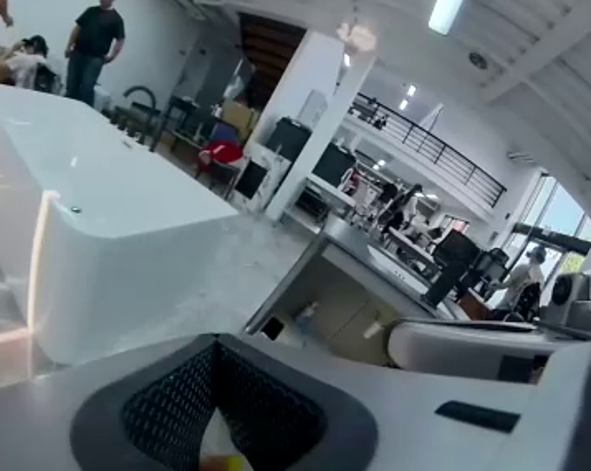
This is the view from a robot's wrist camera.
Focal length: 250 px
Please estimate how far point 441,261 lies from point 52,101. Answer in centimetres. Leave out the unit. 450.0
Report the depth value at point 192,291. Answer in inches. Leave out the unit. 47.0
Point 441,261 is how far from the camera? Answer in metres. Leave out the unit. 3.532
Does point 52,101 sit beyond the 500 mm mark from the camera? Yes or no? yes
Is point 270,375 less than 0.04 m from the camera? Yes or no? no
